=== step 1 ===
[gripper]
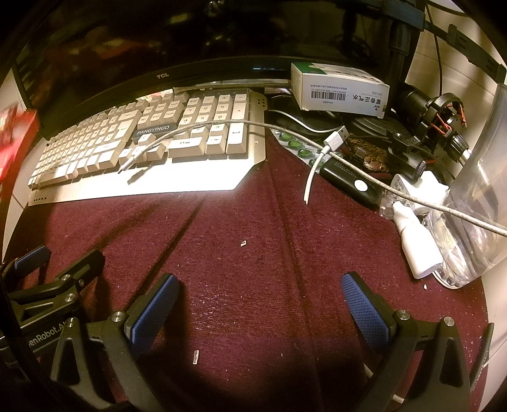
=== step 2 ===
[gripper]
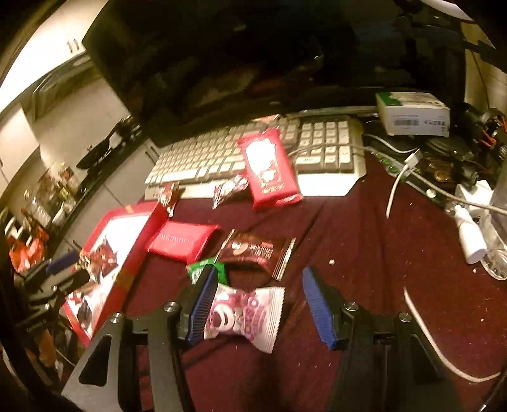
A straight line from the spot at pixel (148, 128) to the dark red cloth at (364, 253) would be 527 mm long.
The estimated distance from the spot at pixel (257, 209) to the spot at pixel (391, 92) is 268 mm.
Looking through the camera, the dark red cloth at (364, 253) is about 154 mm away.
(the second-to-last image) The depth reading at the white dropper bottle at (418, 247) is 101 mm.
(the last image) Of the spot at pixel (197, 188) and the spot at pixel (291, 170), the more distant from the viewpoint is the spot at pixel (197, 188).
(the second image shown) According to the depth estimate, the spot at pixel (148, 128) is 407 mm from the camera.
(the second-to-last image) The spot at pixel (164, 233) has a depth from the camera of 133 mm.
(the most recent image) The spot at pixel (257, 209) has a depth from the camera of 237 mm.
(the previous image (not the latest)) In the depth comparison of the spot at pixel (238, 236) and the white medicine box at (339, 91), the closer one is the spot at pixel (238, 236).
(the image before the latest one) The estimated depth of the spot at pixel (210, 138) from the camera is 162 mm.
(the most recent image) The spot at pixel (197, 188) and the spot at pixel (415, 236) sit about 319 mm from each other.
